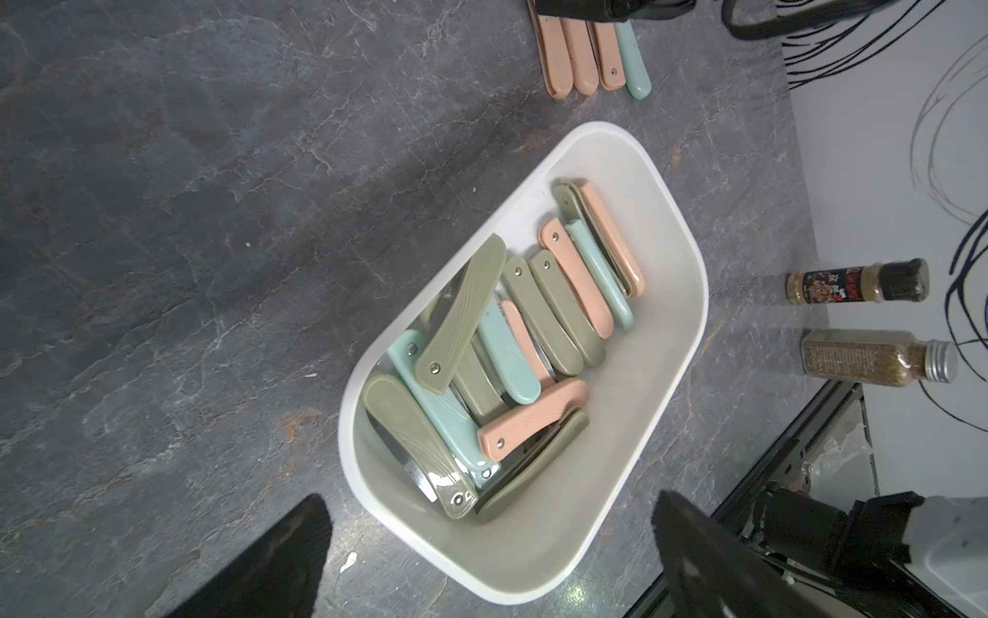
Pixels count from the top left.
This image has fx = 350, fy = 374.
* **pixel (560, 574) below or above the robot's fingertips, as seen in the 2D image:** below
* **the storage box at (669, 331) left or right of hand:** right
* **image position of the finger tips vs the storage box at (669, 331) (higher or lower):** lower
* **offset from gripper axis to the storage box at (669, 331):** 139 mm right and 45 mm down
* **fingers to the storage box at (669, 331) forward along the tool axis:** 170 mm
